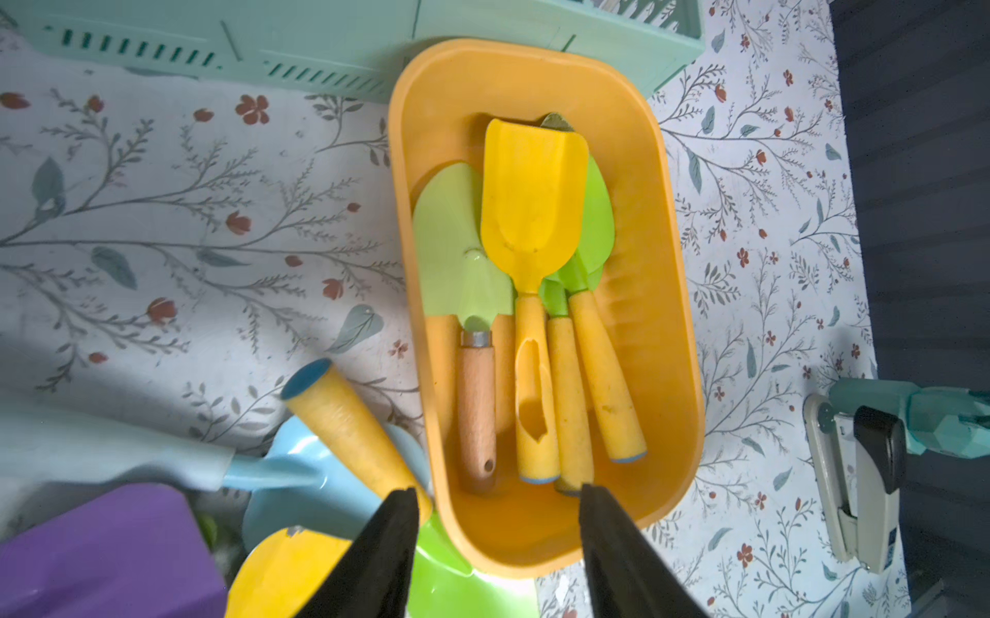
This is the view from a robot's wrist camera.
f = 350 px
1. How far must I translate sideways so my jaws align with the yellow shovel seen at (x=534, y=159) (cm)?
right by 2.6 centimeters
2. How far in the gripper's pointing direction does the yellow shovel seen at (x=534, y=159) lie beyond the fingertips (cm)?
17.0 centimeters
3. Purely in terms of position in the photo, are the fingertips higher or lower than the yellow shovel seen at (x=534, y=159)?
lower
